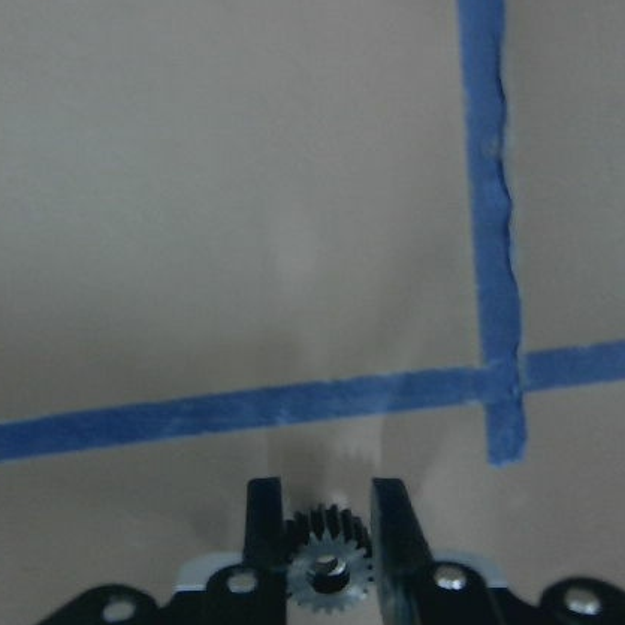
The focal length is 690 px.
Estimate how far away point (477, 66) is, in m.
0.147
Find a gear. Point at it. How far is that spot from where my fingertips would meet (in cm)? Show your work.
Where the fingertips would meet: pixel (325, 522), depth ≈ 16.0 cm
Gear: pixel (329, 570), depth ≈ 12.3 cm
Forward = object depth − fingertip depth = 12.3 − 16.0 = -3.7 cm
Right of the fingertips ≈ -0.2 cm
Down from the fingertips ≈ -0.5 cm
Distance = √(forward² + right² + down²) = √((-3.7)² + (-0.2)² + (-0.5)²) = 3.7 cm
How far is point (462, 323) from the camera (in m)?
0.160
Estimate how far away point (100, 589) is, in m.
0.110
